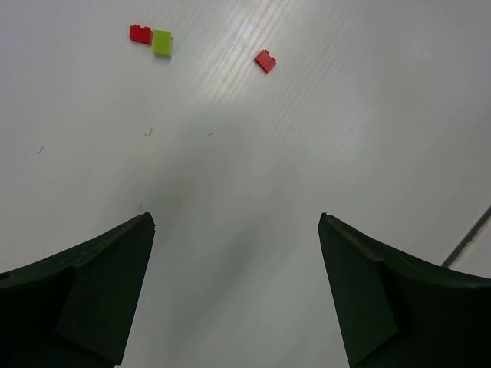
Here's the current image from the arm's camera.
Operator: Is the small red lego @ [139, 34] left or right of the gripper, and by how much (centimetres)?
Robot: 7.6 cm to the left, approximately.
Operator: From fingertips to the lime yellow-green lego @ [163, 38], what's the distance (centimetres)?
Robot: I'd put it at 16.1 cm.
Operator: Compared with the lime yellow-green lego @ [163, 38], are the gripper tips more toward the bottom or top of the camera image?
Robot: The gripper tips are closer to the bottom edge than the lime yellow-green lego @ [163, 38].
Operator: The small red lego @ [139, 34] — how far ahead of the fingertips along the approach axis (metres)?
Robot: About 0.155 m, forward only.
